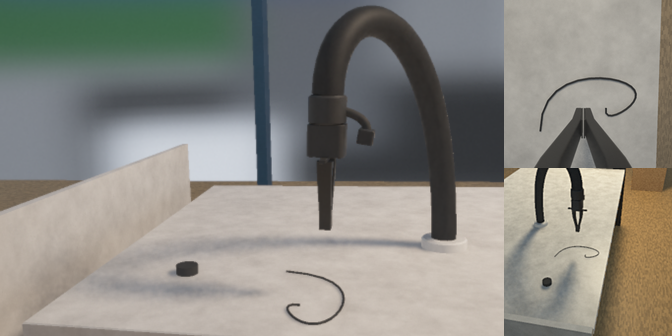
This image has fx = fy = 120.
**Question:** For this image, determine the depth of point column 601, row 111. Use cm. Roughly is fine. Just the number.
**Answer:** 27

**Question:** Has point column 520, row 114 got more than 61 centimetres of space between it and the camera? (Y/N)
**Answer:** N

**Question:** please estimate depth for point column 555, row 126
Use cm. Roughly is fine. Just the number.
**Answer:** 27

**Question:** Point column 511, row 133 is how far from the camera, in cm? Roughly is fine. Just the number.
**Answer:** 27

